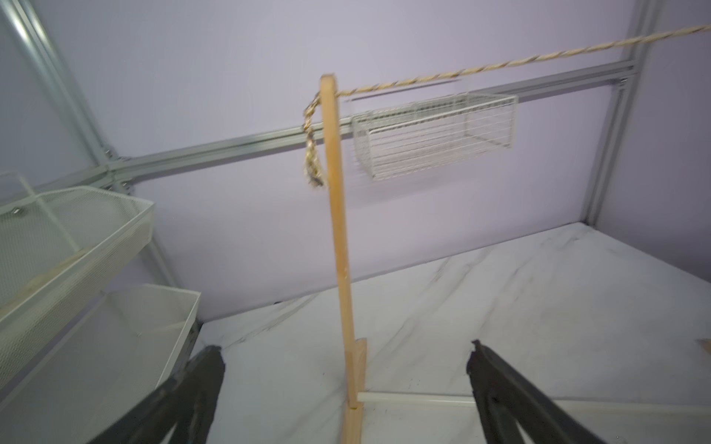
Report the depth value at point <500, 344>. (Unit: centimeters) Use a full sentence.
The range from the camera to point <500, 344> is 46.4 centimeters.

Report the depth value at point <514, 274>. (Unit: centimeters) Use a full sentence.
The range from the camera to point <514, 274> is 60.0 centimeters.

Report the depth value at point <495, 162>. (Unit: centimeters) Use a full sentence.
The range from the camera to point <495, 162> is 65.2 centimeters.

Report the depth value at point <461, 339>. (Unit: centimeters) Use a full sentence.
The range from the camera to point <461, 339> is 48.6 centimeters.

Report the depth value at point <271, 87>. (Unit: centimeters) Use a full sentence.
The range from the camera to point <271, 87> is 48.2 centimeters.

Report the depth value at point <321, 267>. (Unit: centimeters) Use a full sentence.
The range from the camera to point <321, 267> is 67.4 centimeters.

